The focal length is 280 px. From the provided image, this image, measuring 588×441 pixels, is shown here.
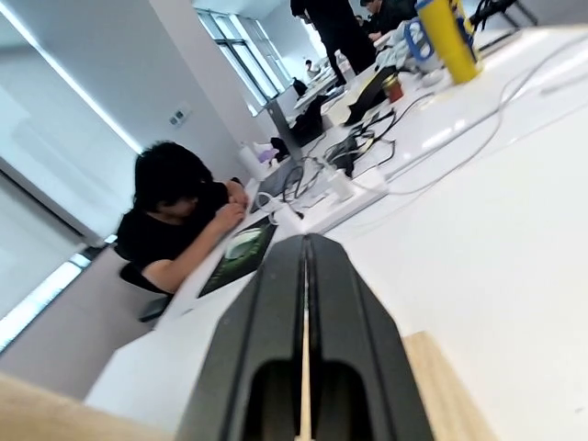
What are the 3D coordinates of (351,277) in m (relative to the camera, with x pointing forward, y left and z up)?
(0.071, -0.014, -0.011)

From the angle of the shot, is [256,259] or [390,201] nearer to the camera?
[390,201]

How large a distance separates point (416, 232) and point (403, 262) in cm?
5.0

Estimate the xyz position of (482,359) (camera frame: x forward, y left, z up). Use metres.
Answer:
(0.208, -0.138, -0.093)

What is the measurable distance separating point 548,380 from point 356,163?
54.4cm

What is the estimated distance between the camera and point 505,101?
468 mm

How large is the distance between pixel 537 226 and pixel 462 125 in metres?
0.31

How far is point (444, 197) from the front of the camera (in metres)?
0.38

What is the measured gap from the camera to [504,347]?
20.5cm

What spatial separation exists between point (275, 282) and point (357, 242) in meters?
0.36

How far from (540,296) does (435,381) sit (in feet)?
0.35

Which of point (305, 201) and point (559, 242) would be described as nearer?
point (559, 242)

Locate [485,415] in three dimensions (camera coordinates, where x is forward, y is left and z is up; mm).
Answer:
(183, -123, -119)

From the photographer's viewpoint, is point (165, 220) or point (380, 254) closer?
point (380, 254)

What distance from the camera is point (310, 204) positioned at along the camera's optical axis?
620mm

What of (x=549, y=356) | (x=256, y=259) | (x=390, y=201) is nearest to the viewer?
(x=549, y=356)

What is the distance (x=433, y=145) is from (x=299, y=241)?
1.665 feet

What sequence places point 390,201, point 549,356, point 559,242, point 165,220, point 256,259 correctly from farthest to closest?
point 165,220
point 256,259
point 390,201
point 559,242
point 549,356

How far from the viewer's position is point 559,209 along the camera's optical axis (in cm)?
26.2

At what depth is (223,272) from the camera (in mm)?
652

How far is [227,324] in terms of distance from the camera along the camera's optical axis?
6.2 cm

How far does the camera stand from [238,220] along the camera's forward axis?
882 mm

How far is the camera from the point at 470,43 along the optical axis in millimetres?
602
